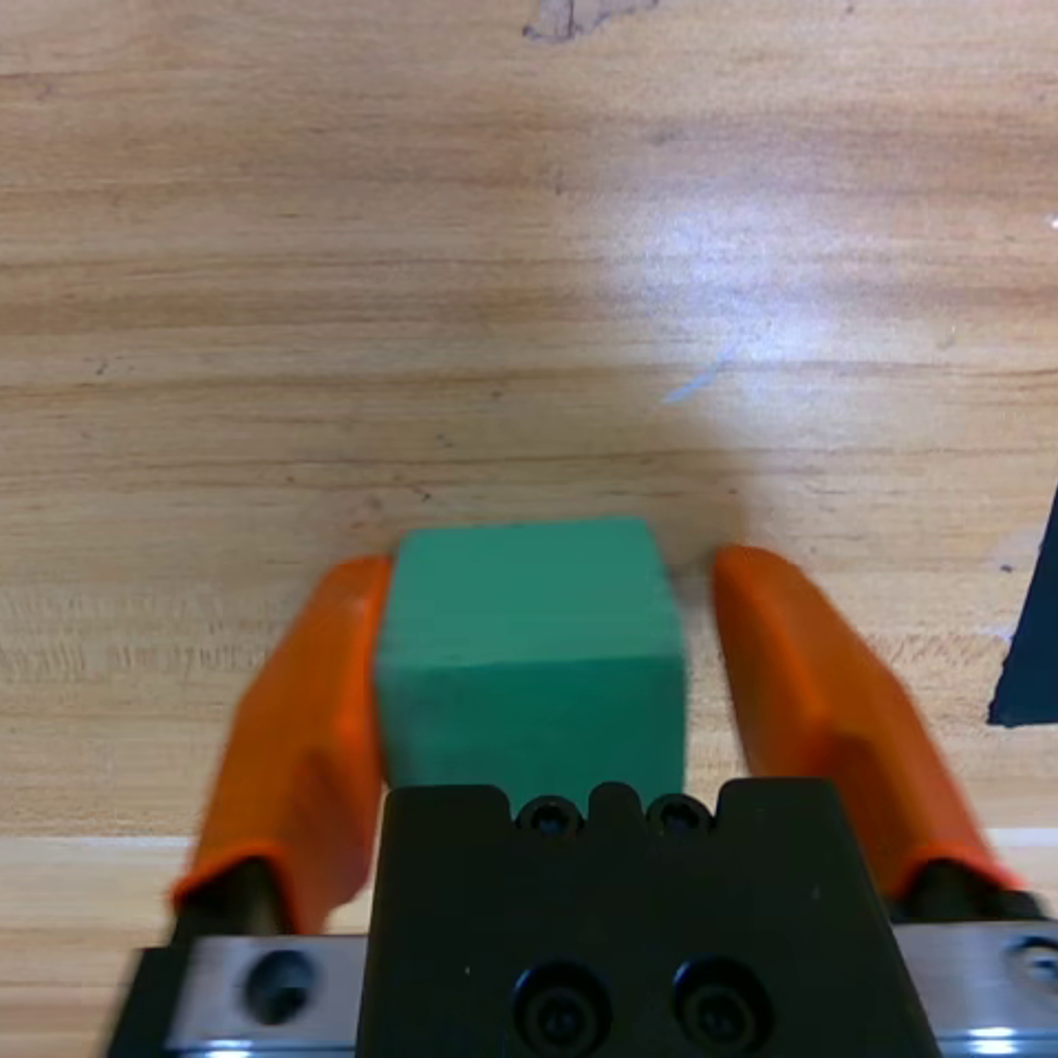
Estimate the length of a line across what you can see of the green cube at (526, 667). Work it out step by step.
Actual size ≈ 3.9 cm
Edge pixels: (377, 677), (685, 657)
Apparent size = √((685 − 377)² + (677 − 657)²) = 309 px
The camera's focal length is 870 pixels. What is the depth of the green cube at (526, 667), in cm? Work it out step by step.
Distance = focal length × actual size ÷ apparent size = 870 × 3.9 ÷ 309 = 11.0 cm
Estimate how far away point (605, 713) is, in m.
0.113
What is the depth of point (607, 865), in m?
0.073
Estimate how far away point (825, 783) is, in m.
0.081
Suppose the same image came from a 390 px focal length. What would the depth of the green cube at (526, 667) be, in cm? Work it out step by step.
Distance = focal length × actual size ÷ apparent size = 390 × 3.9 ÷ 309 = 4.9 cm
